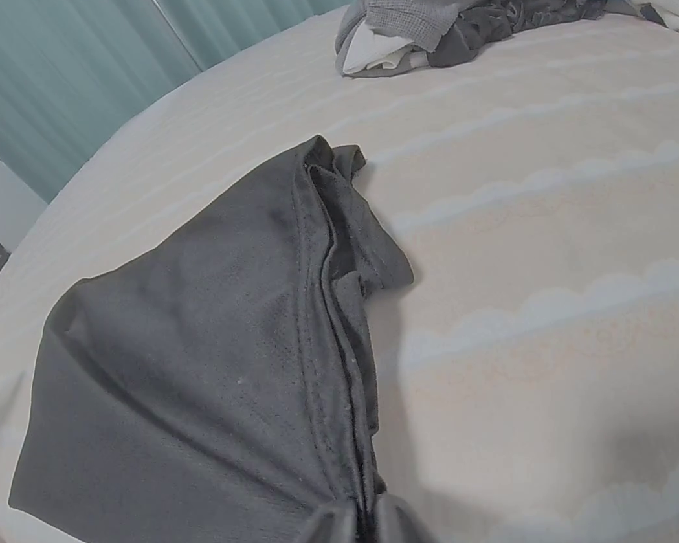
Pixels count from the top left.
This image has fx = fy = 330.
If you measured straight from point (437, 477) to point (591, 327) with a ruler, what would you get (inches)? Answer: Estimated: 3.1 inches.
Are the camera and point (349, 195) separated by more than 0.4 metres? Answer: no
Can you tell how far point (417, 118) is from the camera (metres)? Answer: About 0.249 metres from the camera.
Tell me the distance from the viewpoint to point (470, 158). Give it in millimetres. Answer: That's 193 millimetres.
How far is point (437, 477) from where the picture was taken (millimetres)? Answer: Looks like 93 millimetres.
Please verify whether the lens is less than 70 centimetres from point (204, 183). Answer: yes
